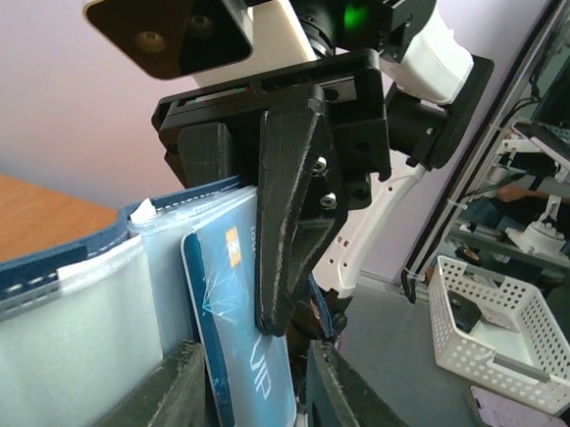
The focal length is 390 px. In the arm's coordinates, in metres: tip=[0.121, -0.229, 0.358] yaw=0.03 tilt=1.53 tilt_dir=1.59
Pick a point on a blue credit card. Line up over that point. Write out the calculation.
Blue credit card: at (248, 361)
Spot straight below the gripper: (245, 388)
Error right in the image ≈ 0.001 m
Error up in the image ≈ 0.009 m
Image right, in the arm's axes = (cos(yaw), sin(yaw)) = (cos(0.03), sin(0.03)) = (1.000, 0.030)
Image up, in the arm's axes = (-sin(yaw), cos(yaw)) = (-0.030, 1.000)
Move = error right × image right + error up × image up = 0.001 × (1.000, 0.030) + 0.009 × (-0.030, 1.000) = (0.001, 0.009) m
Goal = tip + move = (0.121, -0.229) + (0.001, 0.009) = (0.122, -0.220) m
Length of the move = √(0.001² + 0.009²) = 0.009 m
Already lined up (within 0.02 m)? 0.009 < 0.02, so yes
